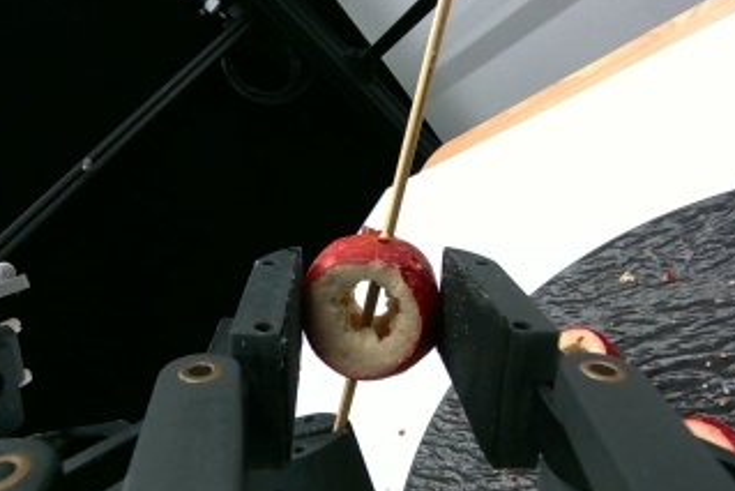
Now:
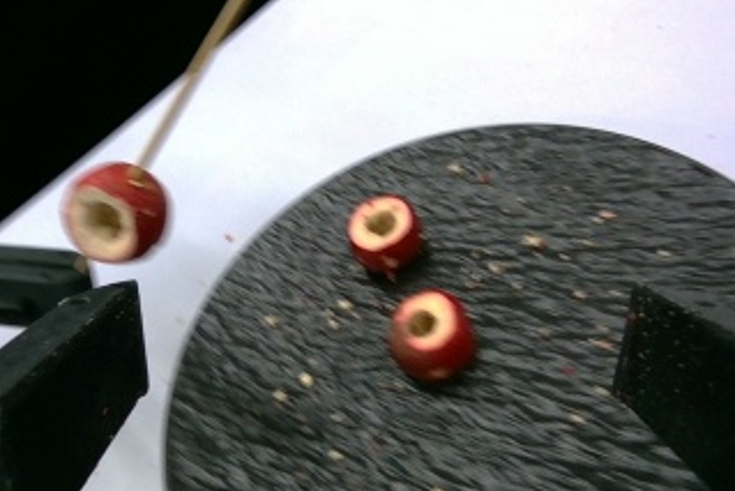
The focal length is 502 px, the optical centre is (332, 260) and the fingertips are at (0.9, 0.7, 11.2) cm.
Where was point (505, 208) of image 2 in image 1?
[717, 299]
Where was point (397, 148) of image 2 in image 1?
[551, 281]
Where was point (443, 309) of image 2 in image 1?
[716, 439]
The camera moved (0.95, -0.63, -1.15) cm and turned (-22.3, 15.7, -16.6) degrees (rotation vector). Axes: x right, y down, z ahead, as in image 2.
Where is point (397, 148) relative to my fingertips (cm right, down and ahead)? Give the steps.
Same point in image 1: (551, 281)
Lens distortion: small
With the camera's turn undone = (551, 281) rotated by (22.3, -15.7, 16.6) degrees = (421, 128)
Parallax in x = 421 - 397 = 24 px
Pixels from centre = 421 - 332 = 89 px
Depth = (focal length * move right - pixels from centre * move ahead) / parallax = (502 * 0.95 - 89 * (-1.15)) / 24 = (476.9 - (-102.35)) / 24 = 579.25 / 24 = 24.1 cm
Right of the camera = (x - centre x) * depth / focal length = (397 - 332) * 24.1 / 502 = 3.1 cm
Down from the camera = (y - centre y) * depth / focal length = (148 - 260) * 24.1 / 502 = -5.4 cm
From the fingertips = (right, down, depth) - fingertips = (3.1, -5.4, 24.1) - (0.9, 0.7, 11.2) = (2.2, -6.1, 12.9) cm
Between the fingers? no
